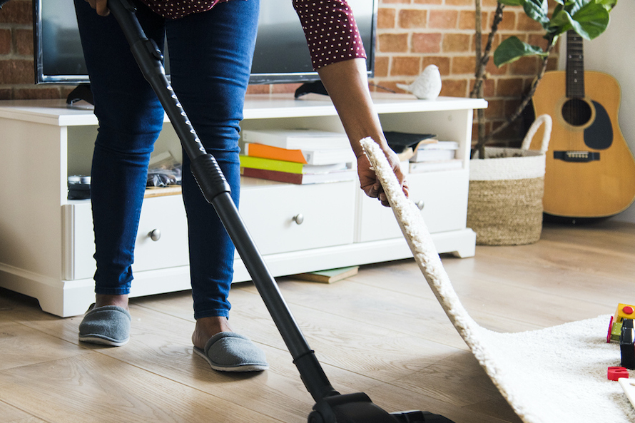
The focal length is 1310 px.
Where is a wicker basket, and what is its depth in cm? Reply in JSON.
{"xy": [509, 191], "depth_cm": 396.2}
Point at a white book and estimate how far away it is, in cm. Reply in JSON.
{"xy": [297, 138], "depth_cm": 343.0}
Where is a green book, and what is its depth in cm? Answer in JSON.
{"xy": [287, 165], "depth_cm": 345.4}
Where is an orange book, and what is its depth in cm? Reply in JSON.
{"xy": [300, 155], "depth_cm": 342.4}
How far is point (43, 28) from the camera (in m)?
3.202
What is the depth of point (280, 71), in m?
3.662
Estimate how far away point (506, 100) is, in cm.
464.6
